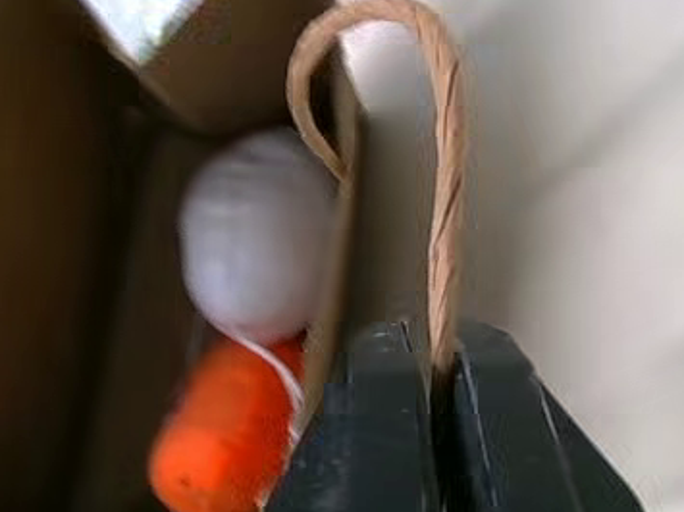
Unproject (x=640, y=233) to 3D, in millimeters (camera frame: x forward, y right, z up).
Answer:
(175, 69, 5)

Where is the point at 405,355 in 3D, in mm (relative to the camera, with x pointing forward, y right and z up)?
(78, 7, -10)

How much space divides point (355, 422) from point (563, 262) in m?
0.139

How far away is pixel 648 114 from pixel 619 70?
18 millimetres

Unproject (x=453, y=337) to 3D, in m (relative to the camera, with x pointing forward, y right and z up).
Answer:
(0.082, 0.012, -0.009)

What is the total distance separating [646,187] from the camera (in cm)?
17.8

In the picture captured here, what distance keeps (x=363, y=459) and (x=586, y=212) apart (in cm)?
14.4

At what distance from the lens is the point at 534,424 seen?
0.228ft

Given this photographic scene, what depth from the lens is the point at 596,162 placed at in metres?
0.195

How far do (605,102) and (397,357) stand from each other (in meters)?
0.144

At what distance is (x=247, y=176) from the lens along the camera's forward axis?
0.829 ft

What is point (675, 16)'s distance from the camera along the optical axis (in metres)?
0.185

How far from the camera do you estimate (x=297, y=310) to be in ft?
0.816

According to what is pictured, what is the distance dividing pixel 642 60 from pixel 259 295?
13.0cm

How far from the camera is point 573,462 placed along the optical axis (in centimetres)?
6.6

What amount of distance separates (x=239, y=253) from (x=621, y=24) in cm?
13.0

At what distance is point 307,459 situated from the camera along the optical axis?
66 millimetres

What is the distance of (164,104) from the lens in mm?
297
